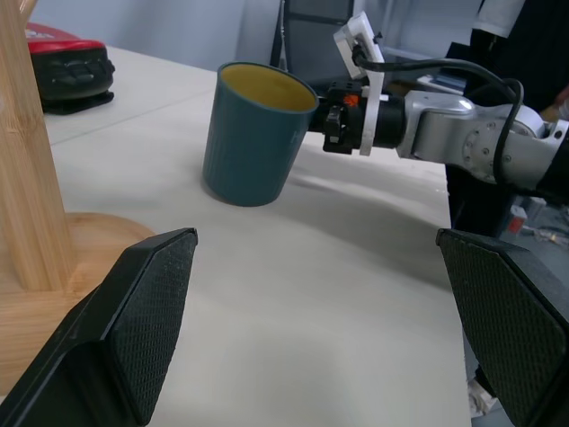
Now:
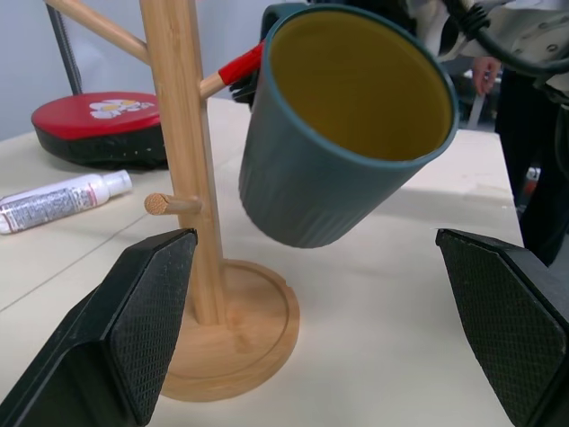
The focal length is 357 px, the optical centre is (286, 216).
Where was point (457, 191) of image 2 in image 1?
[391, 171]
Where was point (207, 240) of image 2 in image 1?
[12, 161]
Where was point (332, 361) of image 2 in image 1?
[199, 345]
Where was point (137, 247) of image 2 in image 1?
on the gripper
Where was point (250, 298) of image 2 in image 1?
[109, 261]
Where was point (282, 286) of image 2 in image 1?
hidden
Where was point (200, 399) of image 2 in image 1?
out of view
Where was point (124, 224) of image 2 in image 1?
out of view
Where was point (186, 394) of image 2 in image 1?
out of view
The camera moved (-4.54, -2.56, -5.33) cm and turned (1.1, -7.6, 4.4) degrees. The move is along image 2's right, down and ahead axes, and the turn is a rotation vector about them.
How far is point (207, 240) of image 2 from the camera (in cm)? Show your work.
Match in image 1: (12, 161)
Lens distortion: small
With the camera's turn undone = (12, 161) rotated by (-1.1, 7.6, -4.4) degrees = (78, 190)
Parallax in x = 78 - 207 = -129 px
Pixels from centre = 78 - 286 = -208 px
Depth = (focal length × move right - pixels from centre × move ahead) / parallax = (357 × (-4.54) - (-208) × (-5.33)) / (-129) = (-1620.78 - 1108.64) / (-129) = -2729.42 / (-129) = 21.2 cm
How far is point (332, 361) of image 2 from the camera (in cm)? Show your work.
Match in image 1: (199, 345)
Lens distortion: small
With the camera's turn undone = (199, 345) rotated by (-1.1, 7.6, -4.4) degrees = (258, 354)
Parallax in x = 258 - 332 = -74 px
Pixels from centre = 258 - 286 = -28 px
Depth = (focal length × move right - pixels from centre × move ahead) / parallax = (357 × (-4.54) - (-28) × (-5.33)) / (-74) = (-1620.78 - 149.24) / (-74) = -1770.02 / (-74) = 23.9 cm
